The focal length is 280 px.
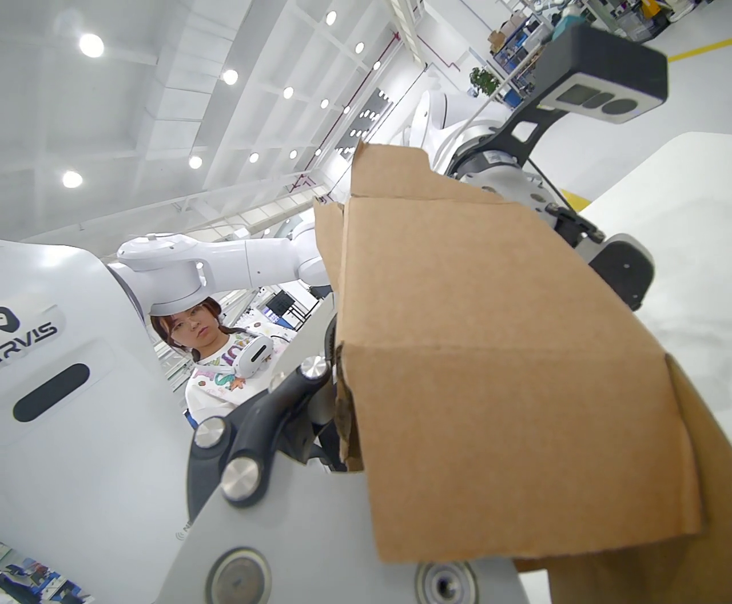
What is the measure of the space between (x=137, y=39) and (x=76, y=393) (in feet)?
15.635

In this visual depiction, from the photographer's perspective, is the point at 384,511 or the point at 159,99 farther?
the point at 159,99

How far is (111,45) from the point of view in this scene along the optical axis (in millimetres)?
2798

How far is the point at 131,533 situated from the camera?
0.271 metres

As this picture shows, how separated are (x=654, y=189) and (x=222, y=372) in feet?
3.521

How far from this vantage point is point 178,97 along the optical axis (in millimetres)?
3845

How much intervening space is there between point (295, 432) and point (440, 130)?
288mm

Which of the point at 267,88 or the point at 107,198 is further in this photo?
the point at 267,88

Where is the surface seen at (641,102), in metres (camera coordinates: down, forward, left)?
(-0.100, 0.135, -0.154)

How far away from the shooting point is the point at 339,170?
6098 millimetres

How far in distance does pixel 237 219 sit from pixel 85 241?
2.583 m

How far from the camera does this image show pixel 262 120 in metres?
5.042

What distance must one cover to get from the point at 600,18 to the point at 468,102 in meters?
3.280

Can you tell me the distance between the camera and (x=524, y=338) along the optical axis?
0.062m

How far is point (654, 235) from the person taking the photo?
30.2 centimetres

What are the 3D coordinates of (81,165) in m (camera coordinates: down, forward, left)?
(-1.612, 3.395, 3.784)

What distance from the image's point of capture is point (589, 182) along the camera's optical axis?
53.72 inches

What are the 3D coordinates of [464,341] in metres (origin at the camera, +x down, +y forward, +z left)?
(0.013, 0.062, -0.023)

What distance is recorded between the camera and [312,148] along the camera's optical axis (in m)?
6.522

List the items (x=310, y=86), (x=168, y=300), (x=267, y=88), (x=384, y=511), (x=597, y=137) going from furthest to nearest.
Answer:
(x=310, y=86), (x=267, y=88), (x=597, y=137), (x=168, y=300), (x=384, y=511)

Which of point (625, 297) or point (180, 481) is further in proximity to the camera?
point (180, 481)

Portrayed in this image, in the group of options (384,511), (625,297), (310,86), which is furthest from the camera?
(310,86)

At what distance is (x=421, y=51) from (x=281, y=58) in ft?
8.055
